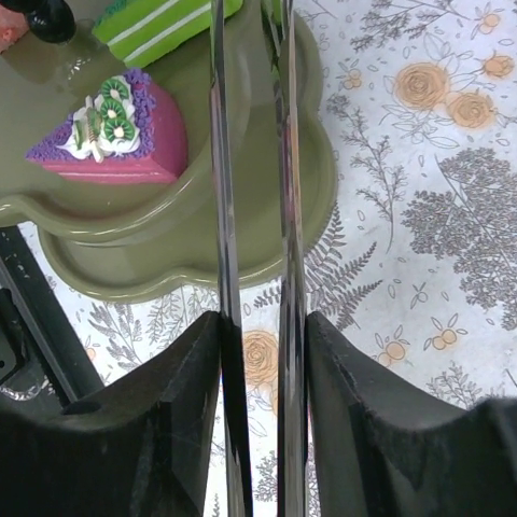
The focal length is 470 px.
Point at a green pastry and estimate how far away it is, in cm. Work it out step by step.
Location: (141, 27)
Edge pixels: (93, 33), (198, 33)
Size in the image = 198 - 93 = 105 px
Actual size ≈ 5.2 cm
Distance = focal length × actual size / size in the image = 470 × 5.2 / 105 = 23.3 cm
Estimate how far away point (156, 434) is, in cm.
6.6
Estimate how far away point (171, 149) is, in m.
0.21
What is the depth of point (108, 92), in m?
0.20
